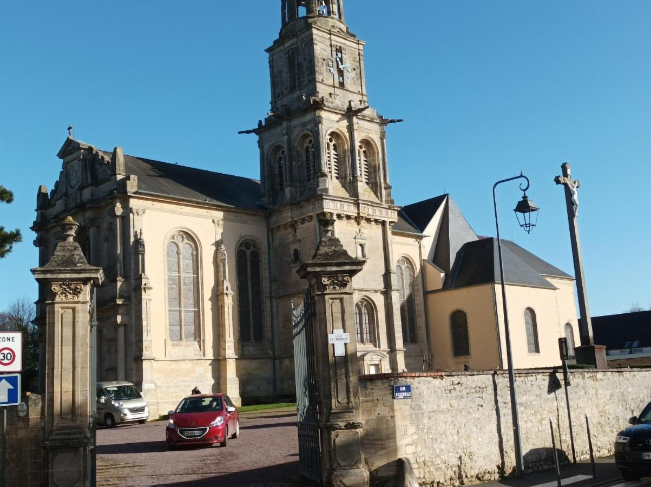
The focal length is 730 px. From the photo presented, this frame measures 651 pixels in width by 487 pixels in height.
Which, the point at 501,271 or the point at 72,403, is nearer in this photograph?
the point at 72,403

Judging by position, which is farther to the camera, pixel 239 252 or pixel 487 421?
pixel 239 252

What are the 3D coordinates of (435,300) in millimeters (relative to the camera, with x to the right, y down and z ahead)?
(7111, 3643, 47281)

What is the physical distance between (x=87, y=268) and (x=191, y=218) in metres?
25.7

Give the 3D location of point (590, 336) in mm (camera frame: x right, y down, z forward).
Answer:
(8308, 2908, 23000)

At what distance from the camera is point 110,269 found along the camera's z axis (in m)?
35.8

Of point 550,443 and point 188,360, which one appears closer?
point 550,443

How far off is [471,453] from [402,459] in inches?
95.4

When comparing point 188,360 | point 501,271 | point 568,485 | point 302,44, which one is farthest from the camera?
point 302,44

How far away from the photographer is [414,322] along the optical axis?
154 feet

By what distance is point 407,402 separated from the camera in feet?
43.9

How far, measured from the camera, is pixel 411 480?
12.5m

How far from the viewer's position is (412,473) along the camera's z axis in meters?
12.7

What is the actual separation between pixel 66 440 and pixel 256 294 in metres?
28.4

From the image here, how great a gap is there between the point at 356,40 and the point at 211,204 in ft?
47.1

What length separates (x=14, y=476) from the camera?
39.9 feet

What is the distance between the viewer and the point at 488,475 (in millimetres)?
15016

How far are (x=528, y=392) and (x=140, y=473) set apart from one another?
8.84m

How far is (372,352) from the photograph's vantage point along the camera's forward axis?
130 feet

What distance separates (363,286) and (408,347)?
7.68m

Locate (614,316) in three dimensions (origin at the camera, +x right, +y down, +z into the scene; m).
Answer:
(28.84, 7.26, 73.25)

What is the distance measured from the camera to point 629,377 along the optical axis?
71.8 ft

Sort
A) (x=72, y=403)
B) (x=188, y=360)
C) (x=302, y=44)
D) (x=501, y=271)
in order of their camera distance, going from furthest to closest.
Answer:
(x=302, y=44) → (x=188, y=360) → (x=501, y=271) → (x=72, y=403)
